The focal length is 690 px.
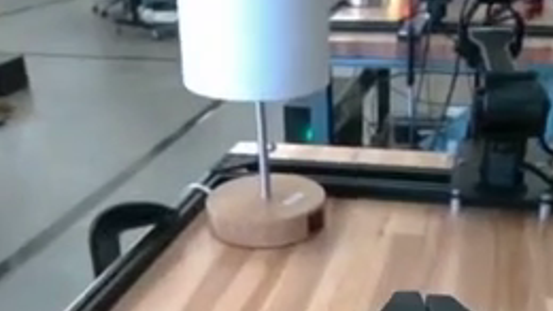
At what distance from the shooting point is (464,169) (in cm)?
88.4

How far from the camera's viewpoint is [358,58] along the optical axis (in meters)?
1.992

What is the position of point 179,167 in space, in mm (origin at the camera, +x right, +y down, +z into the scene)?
(-464, 64, 3481)

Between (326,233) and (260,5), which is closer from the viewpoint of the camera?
(260,5)

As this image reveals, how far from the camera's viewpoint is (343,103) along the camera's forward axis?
7.553 ft

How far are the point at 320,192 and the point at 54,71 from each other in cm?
484.5

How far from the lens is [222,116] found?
421.8cm

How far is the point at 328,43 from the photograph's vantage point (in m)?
0.758

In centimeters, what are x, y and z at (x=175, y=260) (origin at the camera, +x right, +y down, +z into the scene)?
(-10.8, 11.6, 76.3)

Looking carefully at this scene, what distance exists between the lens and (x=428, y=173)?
2.996 ft

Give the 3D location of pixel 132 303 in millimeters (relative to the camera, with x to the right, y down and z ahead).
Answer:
(-139, 146, 686)

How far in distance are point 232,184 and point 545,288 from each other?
1.302ft

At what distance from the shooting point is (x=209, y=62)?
719 millimetres

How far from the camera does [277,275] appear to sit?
71.7 cm

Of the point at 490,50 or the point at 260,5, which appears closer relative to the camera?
the point at 260,5

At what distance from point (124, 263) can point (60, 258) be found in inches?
81.47

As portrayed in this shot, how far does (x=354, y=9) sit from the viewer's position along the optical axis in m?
2.239

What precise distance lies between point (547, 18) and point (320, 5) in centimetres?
165.3

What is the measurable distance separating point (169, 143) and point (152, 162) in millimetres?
283

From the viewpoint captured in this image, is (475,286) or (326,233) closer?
(475,286)

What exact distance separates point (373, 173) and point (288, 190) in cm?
14.8
